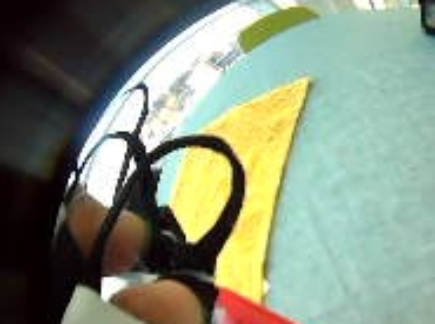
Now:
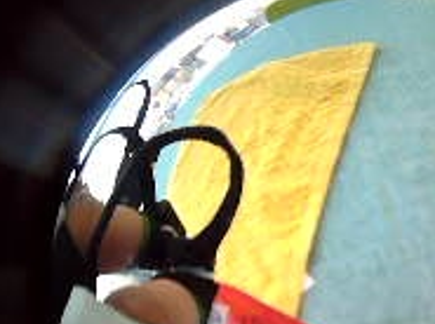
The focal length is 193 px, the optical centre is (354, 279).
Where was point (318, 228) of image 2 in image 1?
[269, 243]
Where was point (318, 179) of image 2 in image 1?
[266, 205]
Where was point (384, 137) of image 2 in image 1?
[312, 161]
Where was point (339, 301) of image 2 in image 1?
[288, 300]
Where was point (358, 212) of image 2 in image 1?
[295, 226]
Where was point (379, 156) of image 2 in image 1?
[308, 178]
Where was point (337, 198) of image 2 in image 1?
[280, 217]
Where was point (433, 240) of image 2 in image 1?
[353, 238]
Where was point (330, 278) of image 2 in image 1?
[279, 282]
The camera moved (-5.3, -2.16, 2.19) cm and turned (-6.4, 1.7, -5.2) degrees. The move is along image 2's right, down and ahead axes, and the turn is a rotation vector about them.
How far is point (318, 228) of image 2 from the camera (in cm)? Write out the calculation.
Match in image 1: (269, 243)
Lens distortion: too large to triangulate
Depth ≈ 13.5 cm
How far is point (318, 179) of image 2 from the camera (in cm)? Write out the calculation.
Match in image 1: (266, 205)
Lens distortion: too large to triangulate
Depth ≈ 12.6 cm
